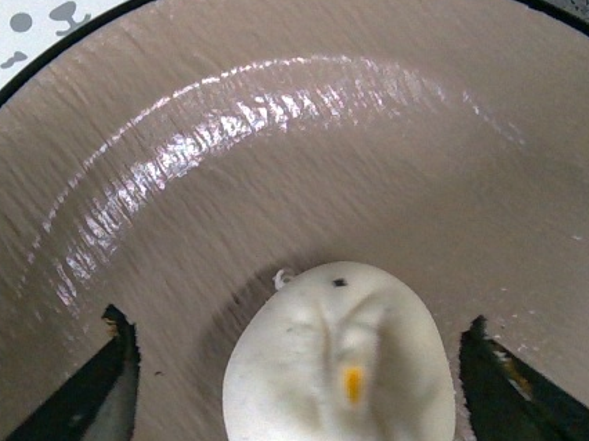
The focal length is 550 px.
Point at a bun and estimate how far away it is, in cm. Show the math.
Position in the image: (340, 396)
Edge pixels: (225, 429), (449, 365)
Apparent span = √((449 - 225)² + (429 - 365)²) = 233 px
Physical span ≈ 5.4 cm
Depth = focal length · physical span / apparent span = 550 · 5.4 / 233 = 12.7 cm
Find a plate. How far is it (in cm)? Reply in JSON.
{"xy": [356, 129], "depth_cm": 16.8}
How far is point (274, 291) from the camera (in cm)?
15.3
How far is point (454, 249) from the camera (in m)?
0.155
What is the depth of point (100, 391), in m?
0.079
